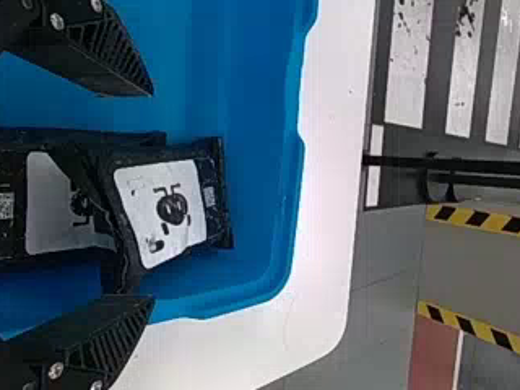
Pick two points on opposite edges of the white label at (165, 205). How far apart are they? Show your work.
Real size ~ 5.7 cm
Opposite edges: (152, 165), (181, 252)
Size in the image = sqrt((181 - 152)**2 + (252 - 165)**2) = 92 px
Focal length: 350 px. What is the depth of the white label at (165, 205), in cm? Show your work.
Distance = focal length * real size / size in the image = 350 * 5.7 / 92 = 21.7 cm
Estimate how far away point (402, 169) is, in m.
1.984
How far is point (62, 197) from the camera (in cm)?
19.5
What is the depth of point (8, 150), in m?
0.176
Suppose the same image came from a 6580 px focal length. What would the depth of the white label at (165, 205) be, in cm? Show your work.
Distance = focal length * real size / size in the image = 6580 * 5.7 / 92 = 407.7 cm
